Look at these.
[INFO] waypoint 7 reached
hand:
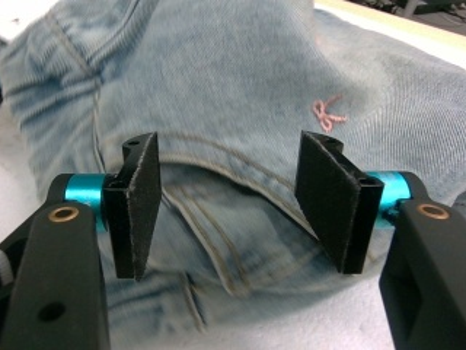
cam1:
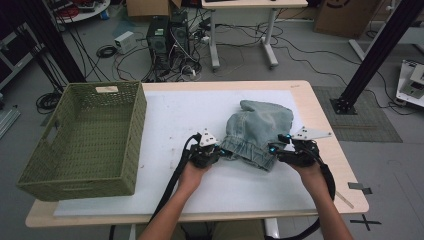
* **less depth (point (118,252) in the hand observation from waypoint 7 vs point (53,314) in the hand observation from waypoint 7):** point (53,314) in the hand observation from waypoint 7
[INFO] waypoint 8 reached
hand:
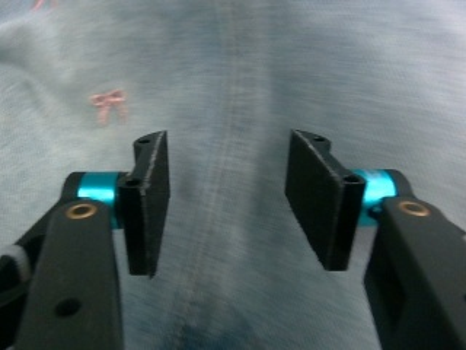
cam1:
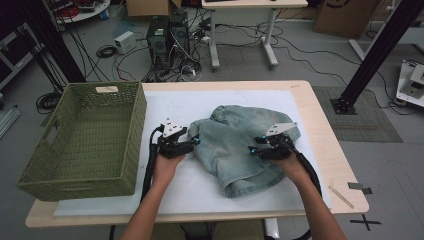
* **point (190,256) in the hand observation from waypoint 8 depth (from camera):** 14 cm
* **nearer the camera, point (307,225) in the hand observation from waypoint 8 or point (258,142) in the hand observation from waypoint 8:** point (307,225) in the hand observation from waypoint 8
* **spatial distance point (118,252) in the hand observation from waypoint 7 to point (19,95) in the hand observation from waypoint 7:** 14 cm
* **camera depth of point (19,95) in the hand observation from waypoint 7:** 17 cm
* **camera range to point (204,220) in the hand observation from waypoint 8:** 14 cm
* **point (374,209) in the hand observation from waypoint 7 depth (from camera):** 8 cm
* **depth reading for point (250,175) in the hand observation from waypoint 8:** 15 cm
